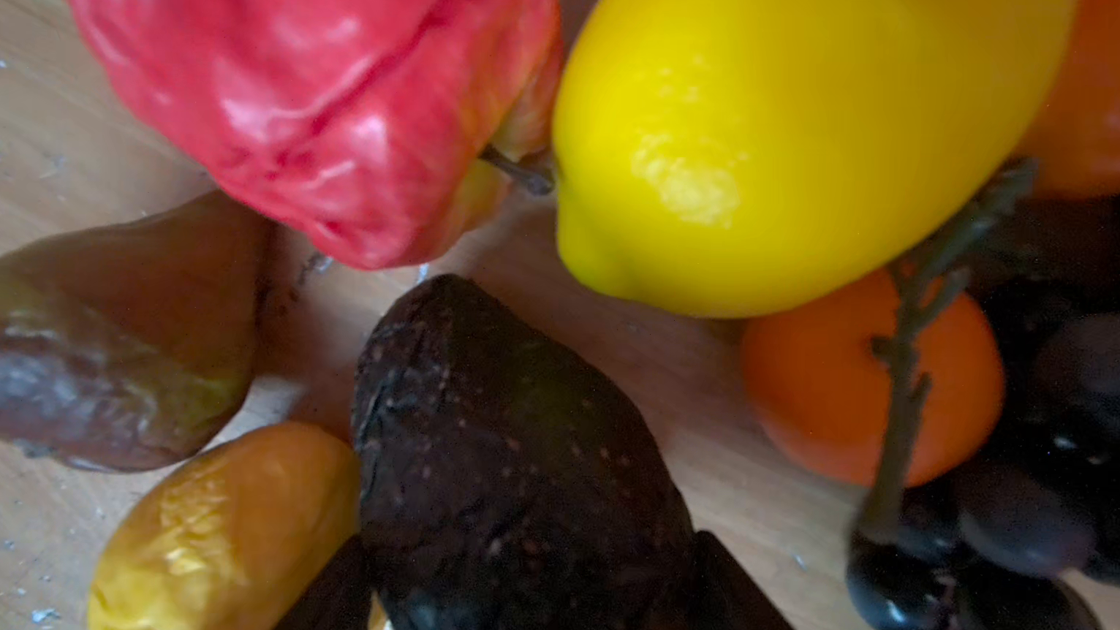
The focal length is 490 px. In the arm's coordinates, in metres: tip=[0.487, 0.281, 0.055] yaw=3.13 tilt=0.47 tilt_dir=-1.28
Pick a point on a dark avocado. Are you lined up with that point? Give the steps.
Dark avocado: pixel (512, 498)
Going straight down, the gripper lands at: (524, 557)
Error right in the picture ≈ 0.002 m
Error up in the picture ≈ 0.019 m
Picture right, in the arm's axes = (cos(yaw), sin(yaw)) = (cos(3.13), sin(3.13)) = (-1.000, 0.012)
Picture up, in the arm's axes = (-sin(yaw), cos(yaw)) = (-0.012, -1.000)
Move = error right × picture right + error up × picture up = 0.002 × (-1.000, 0.012) + 0.019 × (-0.012, -1.000) = (-0.002, -0.019) m
Target = tip + move = (0.487, 0.281) + (-0.002, -0.019) = (0.485, 0.262) m
Length of the move = √((-0.002)² + (-0.019)²) = 0.019 m
Lined up (within 0.02 m)? 0.019 < 0.02, so yes
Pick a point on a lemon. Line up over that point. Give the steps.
Lemon: pixel (811, 80)
Going straight down, the gripper lands at: (524, 557)
Error right in the picture ≈ 0.041 m
Error up in the picture ≈ 0.074 m
Picture right, in the arm's axes = (cos(yaw), sin(yaw)) = (cos(3.13), sin(3.13)) = (-1.000, 0.012)
Picture up, in the arm's axes = (-sin(yaw), cos(yaw)) = (-0.012, -1.000)
Move = error right × picture right + error up × picture up = 0.041 × (-1.000, 0.012) + 0.074 × (-0.012, -1.000) = (-0.042, -0.074) m
Target = tip + move = (0.487, 0.281) + (-0.042, -0.074) = (0.445, 0.207) m
Length of the move = √((-0.042)² + (-0.074)²) = 0.085 m
Lined up already (within 0.02 m)? 0.085 ≥ 0.02, so no
